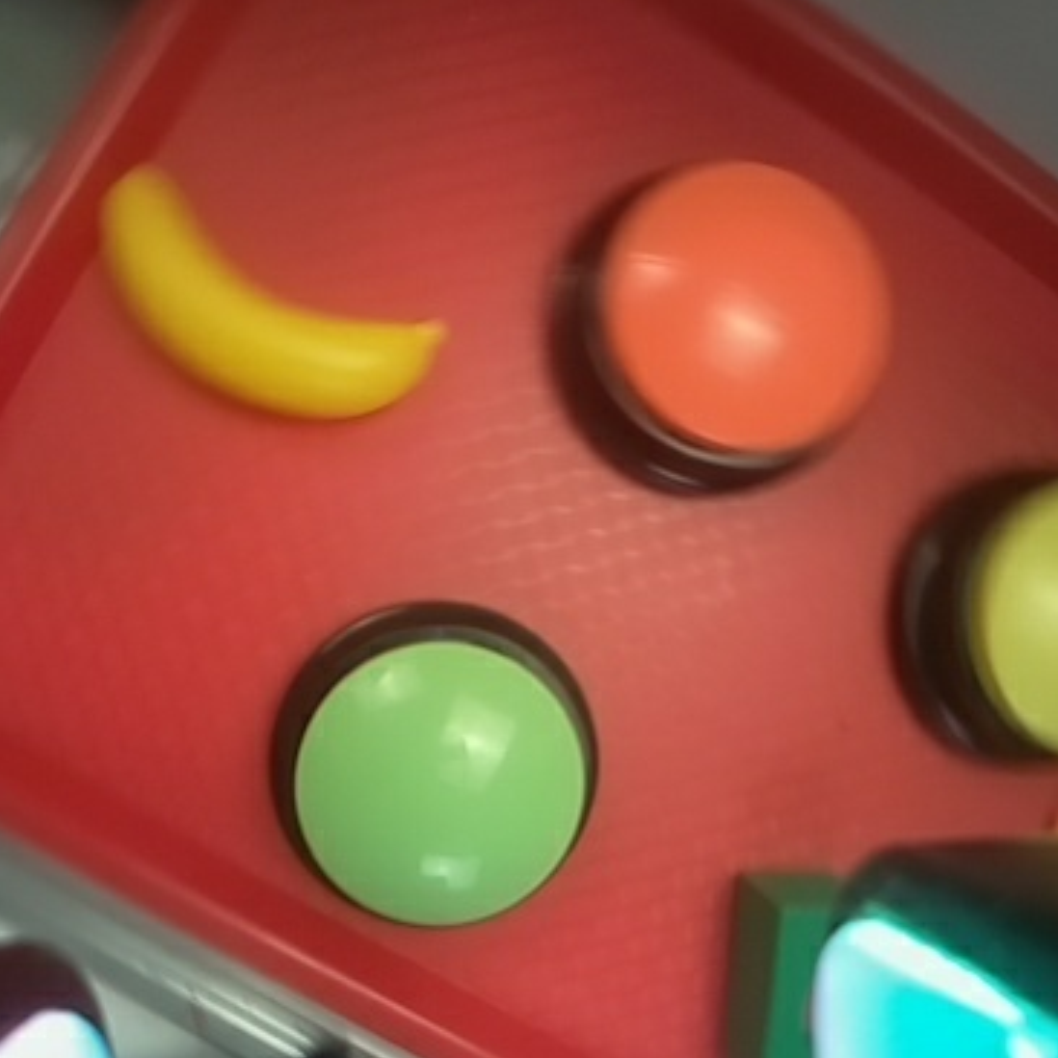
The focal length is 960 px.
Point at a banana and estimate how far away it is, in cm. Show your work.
Position in the image: (284, 357)
Opposite edges: (102, 232), (399, 395)
Size in the image = √((399 - 102)² + (395 - 232)²) = 339 px
Real size ≈ 7.8 cm
Depth = focal length × real size / size in the image = 960 × 7.8 / 339 = 22.1 cm
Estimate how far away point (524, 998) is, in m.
0.24
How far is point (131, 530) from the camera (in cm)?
22.4
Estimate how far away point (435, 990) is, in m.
0.24
